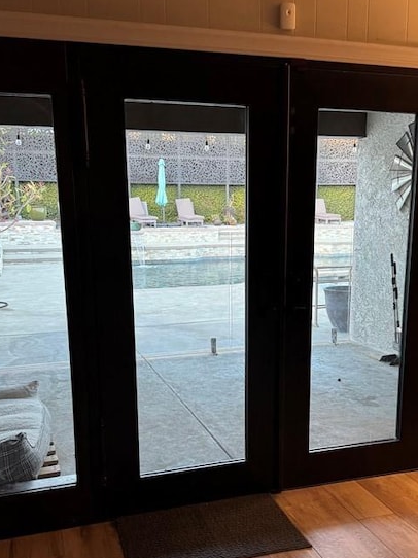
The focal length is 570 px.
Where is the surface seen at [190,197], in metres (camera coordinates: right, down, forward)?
(-0.08, -0.37, 2.70)

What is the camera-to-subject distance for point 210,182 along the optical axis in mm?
2710

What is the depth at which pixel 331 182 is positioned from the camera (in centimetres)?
287

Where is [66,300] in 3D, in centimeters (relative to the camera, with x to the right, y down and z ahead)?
(-62, 10, 253)

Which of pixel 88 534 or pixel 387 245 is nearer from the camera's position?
pixel 88 534

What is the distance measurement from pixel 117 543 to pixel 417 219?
7.01 ft

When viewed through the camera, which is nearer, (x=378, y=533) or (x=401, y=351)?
(x=378, y=533)

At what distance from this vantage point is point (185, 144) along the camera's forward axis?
2678 mm

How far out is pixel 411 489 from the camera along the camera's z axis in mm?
2879

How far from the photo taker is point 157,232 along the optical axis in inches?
105

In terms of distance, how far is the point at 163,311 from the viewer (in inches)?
107

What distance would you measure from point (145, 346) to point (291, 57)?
1.48 meters

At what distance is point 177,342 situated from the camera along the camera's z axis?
279cm

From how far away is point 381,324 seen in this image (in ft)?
10.4

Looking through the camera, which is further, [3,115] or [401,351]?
[401,351]

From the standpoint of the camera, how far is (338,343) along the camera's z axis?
10.1 ft

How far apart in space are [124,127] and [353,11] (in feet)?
3.98

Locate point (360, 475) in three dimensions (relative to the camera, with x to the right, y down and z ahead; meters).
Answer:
(0.83, 1.07, 3.01)

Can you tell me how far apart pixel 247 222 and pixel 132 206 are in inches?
21.2

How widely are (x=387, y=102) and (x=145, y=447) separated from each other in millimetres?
2031

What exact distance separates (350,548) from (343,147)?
6.13 ft
